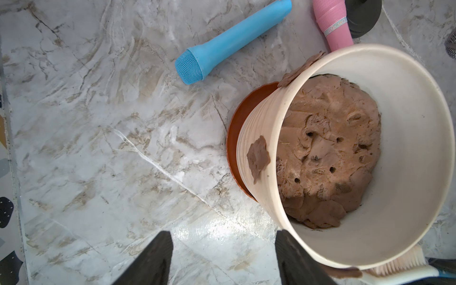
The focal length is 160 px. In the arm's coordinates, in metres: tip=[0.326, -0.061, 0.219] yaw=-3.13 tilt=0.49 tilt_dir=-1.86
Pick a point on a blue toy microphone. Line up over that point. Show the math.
Blue toy microphone: pixel (200, 58)
Going straight down, the gripper lands at: (207, 177)
Error right in the picture: about -0.013 m
Error up in the picture: about 0.182 m
Picture right, in the arm's axes = (cos(yaw), sin(yaw)) = (cos(-3.13), sin(-3.13)) = (-1.000, -0.012)
Picture up, in the arm's axes = (-sin(yaw), cos(yaw)) = (0.012, -1.000)
Move = error right * picture right + error up * picture up = -0.013 * (-1.000, -0.012) + 0.182 * (0.012, -1.000) = (0.015, -0.182) m
New position = tip + move = (0.326, -0.061) + (0.015, -0.182) = (0.341, -0.243) m
Length of the move = sqrt(0.015^2 + (-0.182)^2) = 0.183 m
Lined up to begin with (within 0.02 m)? 0.183 >= 0.02, so no
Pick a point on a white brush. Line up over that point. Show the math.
White brush: pixel (409, 268)
Going straight down, the gripper lands at: (207, 177)
Error right in the picture: about 0.211 m
Error up in the picture: about -0.073 m
Picture right, in the arm's axes = (cos(yaw), sin(yaw)) = (cos(-3.13), sin(-3.13)) = (-1.000, -0.012)
Picture up, in the arm's axes = (-sin(yaw), cos(yaw)) = (0.012, -1.000)
Move = error right * picture right + error up * picture up = 0.211 * (-1.000, -0.012) + (-0.073) * (0.012, -1.000) = (-0.212, 0.070) m
New position = tip + move = (0.326, -0.061) + (-0.212, 0.070) = (0.114, 0.009) m
Length of the move = sqrt((-0.212)^2 + 0.070^2) = 0.223 m
Lined up to begin with (within 0.02 m)? 0.223 >= 0.02, so no
